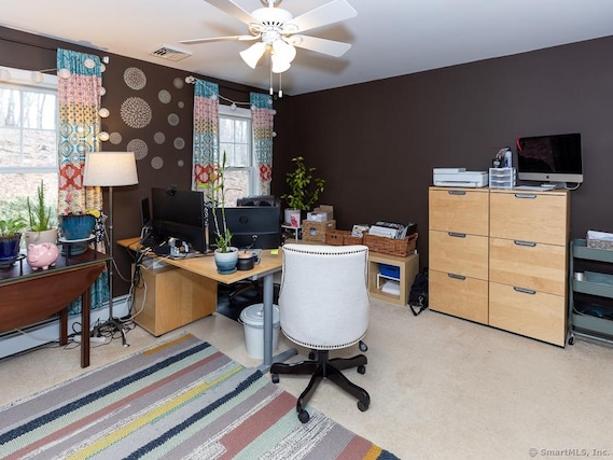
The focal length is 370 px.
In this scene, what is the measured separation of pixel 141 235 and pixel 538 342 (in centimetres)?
349

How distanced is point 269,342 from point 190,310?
1037 mm

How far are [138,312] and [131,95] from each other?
1972mm

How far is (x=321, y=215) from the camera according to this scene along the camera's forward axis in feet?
14.4

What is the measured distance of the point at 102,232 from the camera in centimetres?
317

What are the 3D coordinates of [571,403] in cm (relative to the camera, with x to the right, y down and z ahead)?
(155, 101, 219)

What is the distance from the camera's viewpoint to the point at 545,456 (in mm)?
1799

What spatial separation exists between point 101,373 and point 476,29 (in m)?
3.57

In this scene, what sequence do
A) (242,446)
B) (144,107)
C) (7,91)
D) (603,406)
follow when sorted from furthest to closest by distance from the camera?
(144,107) → (7,91) → (603,406) → (242,446)

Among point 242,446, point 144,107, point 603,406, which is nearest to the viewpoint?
point 242,446

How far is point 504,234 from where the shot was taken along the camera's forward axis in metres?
3.09

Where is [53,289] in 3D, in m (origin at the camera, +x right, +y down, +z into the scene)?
(-1.60, 0.37, 2.28)

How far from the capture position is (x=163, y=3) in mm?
2257

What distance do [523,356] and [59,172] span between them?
383 cm

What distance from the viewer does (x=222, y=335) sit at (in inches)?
119

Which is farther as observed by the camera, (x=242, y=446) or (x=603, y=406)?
(x=603, y=406)

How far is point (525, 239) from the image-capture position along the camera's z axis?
299 cm

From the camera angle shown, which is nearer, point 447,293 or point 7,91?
point 7,91

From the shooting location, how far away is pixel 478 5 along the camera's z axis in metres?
2.32

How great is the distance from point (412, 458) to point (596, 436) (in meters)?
1.00

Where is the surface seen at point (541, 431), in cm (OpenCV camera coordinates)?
(123, 106, 196)

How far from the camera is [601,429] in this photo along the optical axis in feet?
6.49

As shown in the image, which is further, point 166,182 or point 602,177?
point 166,182
